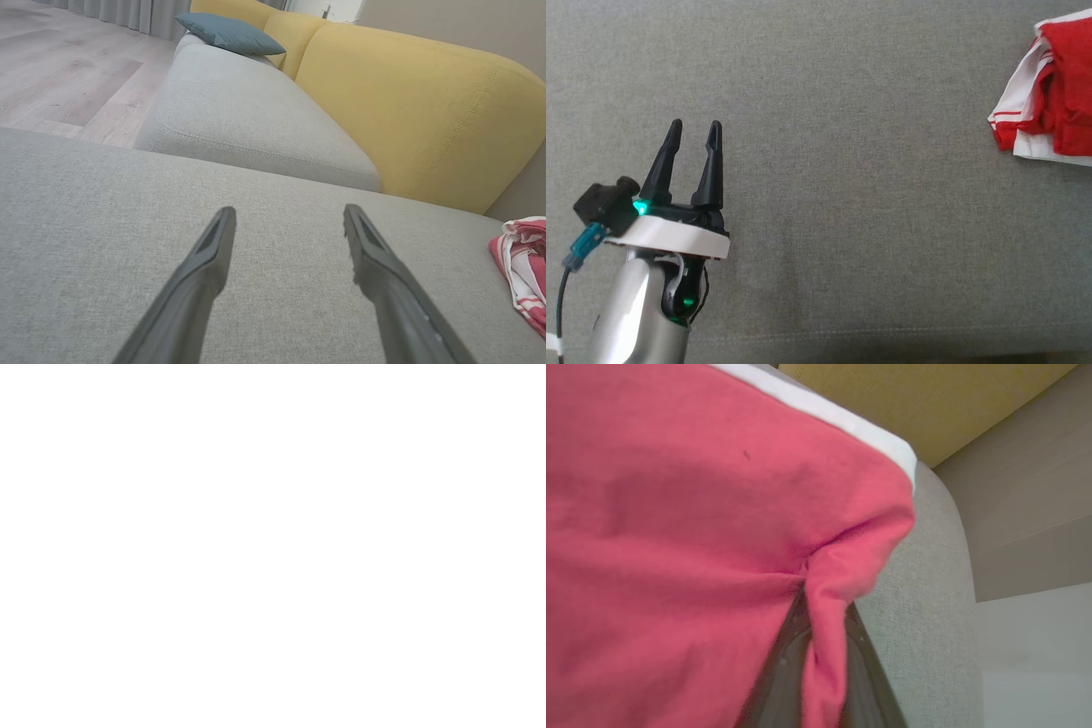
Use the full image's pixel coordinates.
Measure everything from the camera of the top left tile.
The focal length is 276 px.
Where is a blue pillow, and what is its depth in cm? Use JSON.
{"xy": [229, 32], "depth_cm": 143.9}
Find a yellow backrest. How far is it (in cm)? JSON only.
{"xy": [423, 105], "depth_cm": 66.6}
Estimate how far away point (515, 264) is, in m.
0.33
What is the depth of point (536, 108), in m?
0.59
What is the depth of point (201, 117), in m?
0.54
